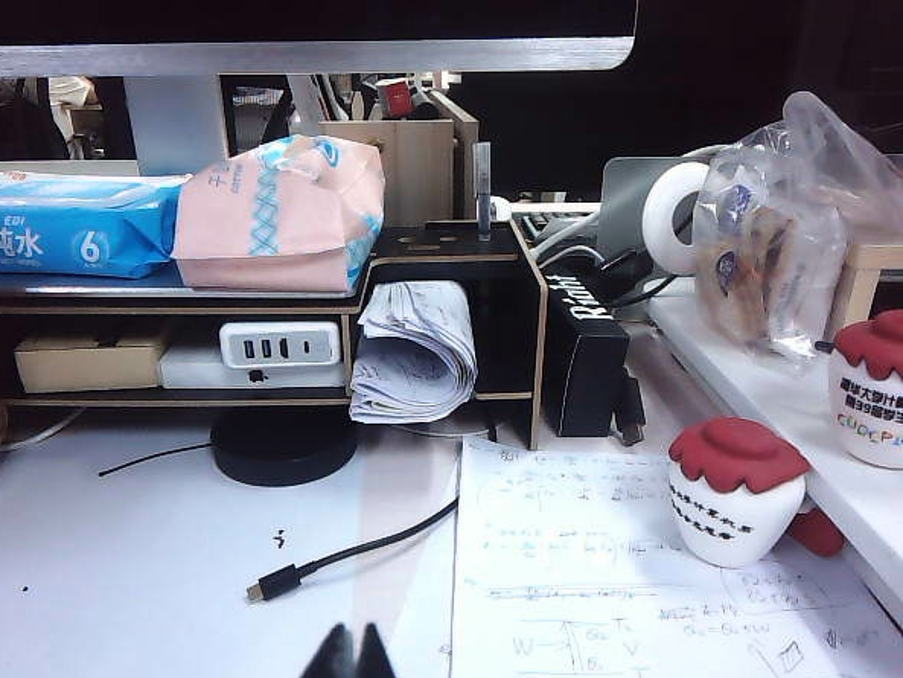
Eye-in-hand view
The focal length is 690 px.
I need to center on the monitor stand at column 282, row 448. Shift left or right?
left
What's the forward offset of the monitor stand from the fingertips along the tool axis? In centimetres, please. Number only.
29.2
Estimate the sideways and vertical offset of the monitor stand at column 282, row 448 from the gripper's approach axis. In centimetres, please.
left by 9.0, down by 20.2
